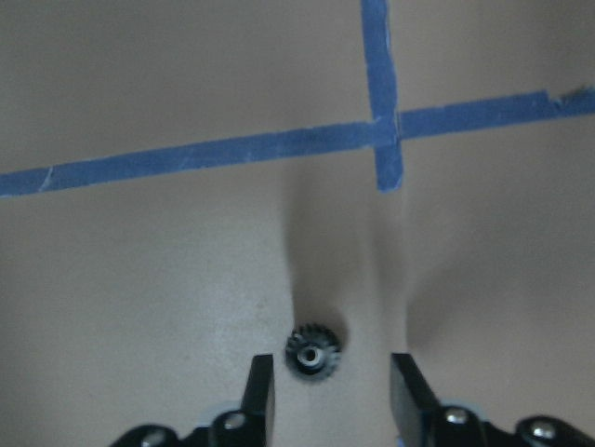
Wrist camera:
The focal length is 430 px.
Prompt: The distance from the gripper fingertips to the gear is what?
Response: Roughly 0.7 inches.

